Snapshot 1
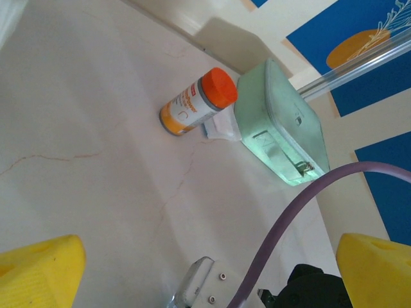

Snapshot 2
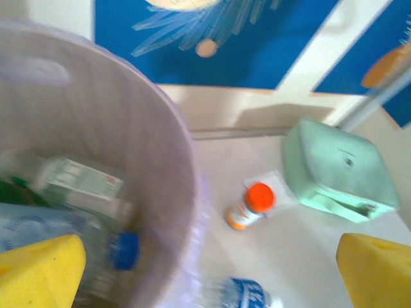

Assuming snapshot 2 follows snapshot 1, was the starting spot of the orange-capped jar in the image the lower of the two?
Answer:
no
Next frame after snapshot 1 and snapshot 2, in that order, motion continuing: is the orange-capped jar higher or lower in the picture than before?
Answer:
lower
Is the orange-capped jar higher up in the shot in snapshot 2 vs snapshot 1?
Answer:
no
